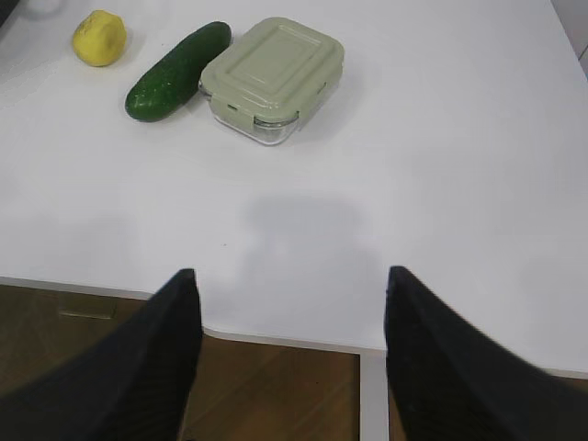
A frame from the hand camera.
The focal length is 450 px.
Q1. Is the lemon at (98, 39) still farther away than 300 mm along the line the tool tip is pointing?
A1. Yes

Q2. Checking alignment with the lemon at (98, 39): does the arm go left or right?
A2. Pretty sure it's left.

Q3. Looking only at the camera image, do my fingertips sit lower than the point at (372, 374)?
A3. No.

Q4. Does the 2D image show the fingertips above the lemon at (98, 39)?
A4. No.

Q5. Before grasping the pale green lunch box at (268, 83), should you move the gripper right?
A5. No

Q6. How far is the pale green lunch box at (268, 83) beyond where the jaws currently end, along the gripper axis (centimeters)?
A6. Roughly 32.5 cm.

